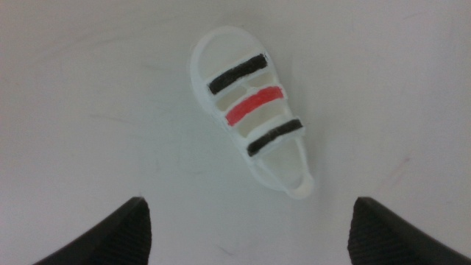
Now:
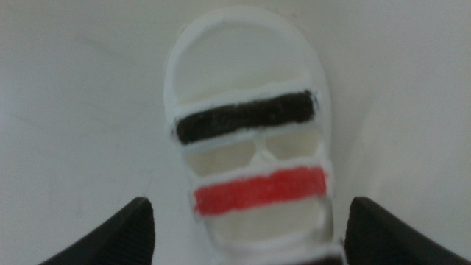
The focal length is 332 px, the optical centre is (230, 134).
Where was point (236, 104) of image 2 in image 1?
[233, 68]
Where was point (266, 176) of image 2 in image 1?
[256, 94]
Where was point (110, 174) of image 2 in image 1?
[170, 138]
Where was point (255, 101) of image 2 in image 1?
[240, 64]
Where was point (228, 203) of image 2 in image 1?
[243, 112]
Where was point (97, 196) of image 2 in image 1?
[165, 155]
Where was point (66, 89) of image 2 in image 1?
[139, 95]
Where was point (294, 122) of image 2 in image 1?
[259, 68]
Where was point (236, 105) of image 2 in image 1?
[233, 68]
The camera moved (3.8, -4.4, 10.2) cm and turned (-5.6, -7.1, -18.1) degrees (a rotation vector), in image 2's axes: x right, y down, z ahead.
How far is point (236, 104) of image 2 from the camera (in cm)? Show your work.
Same point in image 1: (233, 68)
Lens distortion: small
Corrected for the turn = (233, 68) rotated by (5.6, 7.1, 18.1) degrees = (301, 44)
Parallax in x = 301 - 236 = 65 px
Pixels from centre = 301 - 230 = 71 px
Depth = (focal length × move right - pixels from centre × move ahead) / parallax = (332 × 3.8 - 71 × 10.2) / 65 = (1261.6 - 724.2) / 65 = 537.4 / 65 = 8.3 cm
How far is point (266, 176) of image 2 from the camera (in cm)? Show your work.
Same point in image 1: (256, 94)
Lens distortion: small
Corrected for the turn = (256, 94) rotated by (5.6, 7.1, 18.1) degrees = (315, 77)
Parallax in y = 77 - 176 = -99 px
Pixels from centre = 77 - 134 = -57 px
Depth = (focal length × move down - pixels from centre × move ahead) / parallax = (332 × (-4.4) - (-57) × 10.2) / (-99) = (-1460.8 - (-581.4)) / (-99) = -879.4 / (-99) = 8.9 cm
